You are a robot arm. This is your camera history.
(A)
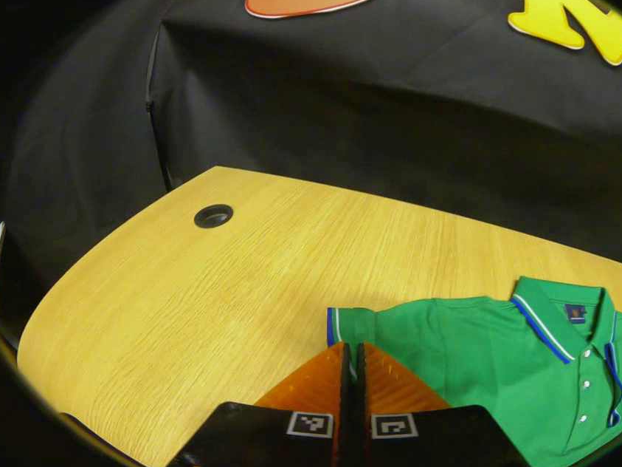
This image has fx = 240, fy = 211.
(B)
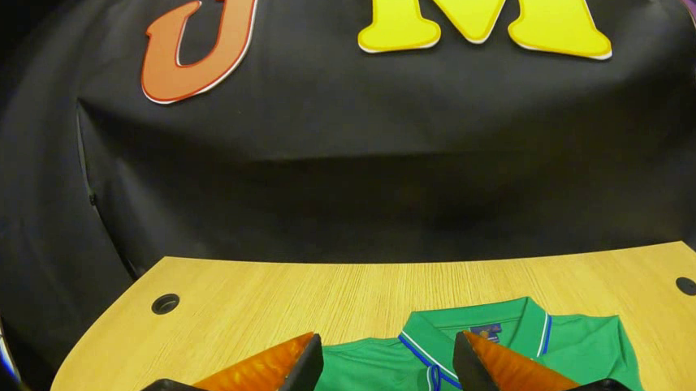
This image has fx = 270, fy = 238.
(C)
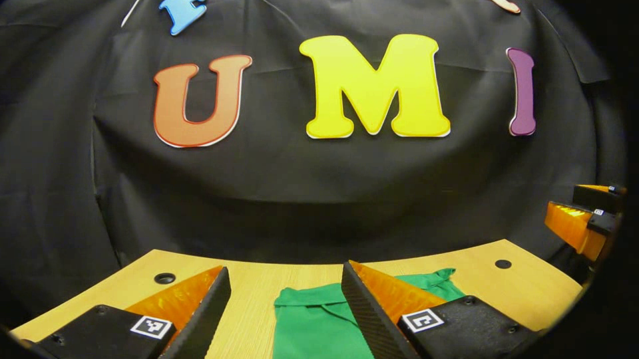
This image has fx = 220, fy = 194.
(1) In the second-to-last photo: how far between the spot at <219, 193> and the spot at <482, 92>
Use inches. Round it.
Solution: 16 in.
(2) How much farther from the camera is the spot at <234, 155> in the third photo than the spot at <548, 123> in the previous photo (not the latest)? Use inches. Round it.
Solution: 7 in.
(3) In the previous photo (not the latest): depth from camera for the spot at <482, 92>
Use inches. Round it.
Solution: 10 in.
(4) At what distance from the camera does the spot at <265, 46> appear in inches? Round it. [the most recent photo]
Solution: 16 in.
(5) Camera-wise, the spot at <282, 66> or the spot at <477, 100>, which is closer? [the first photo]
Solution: The spot at <477, 100>.
